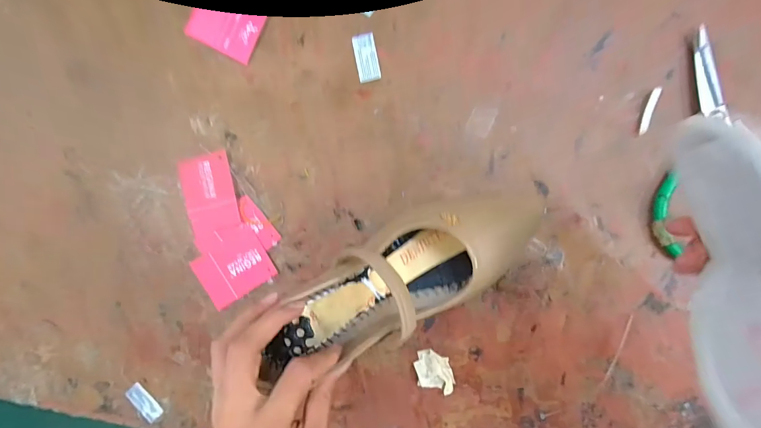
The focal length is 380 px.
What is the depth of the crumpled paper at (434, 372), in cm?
35.5
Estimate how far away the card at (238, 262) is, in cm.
37.6
